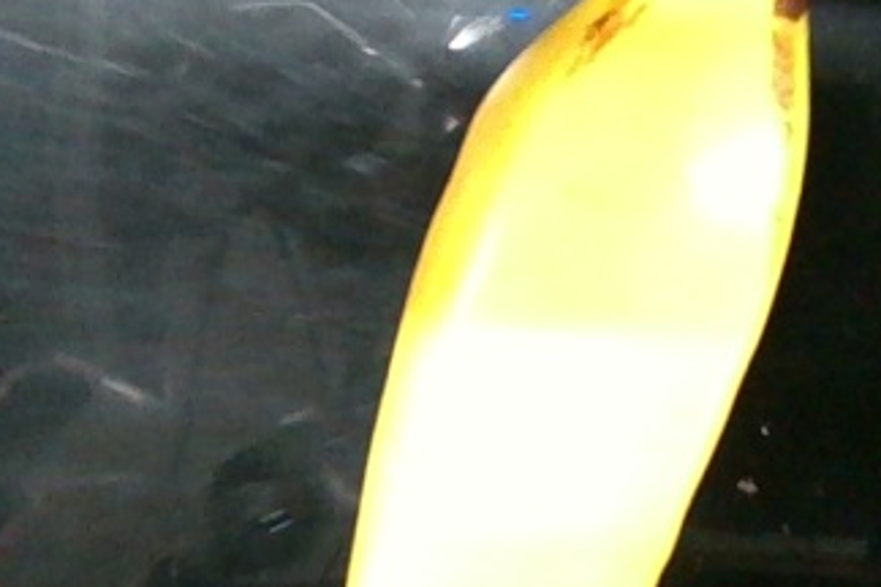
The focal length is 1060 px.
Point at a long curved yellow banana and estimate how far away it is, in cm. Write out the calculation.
Position in the image: (572, 460)
Edges: (384, 393), (694, 488)
Size in pixels = √((694 − 384)² + (488 − 393)²) = 324 px
Real size ≈ 3.3 cm
Distance from the camera = focal length × real size / size in pixels = 1060 × 3.3 / 324 = 10.8 cm
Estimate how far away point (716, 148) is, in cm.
9.7
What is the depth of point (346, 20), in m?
0.166
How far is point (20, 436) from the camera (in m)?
0.192
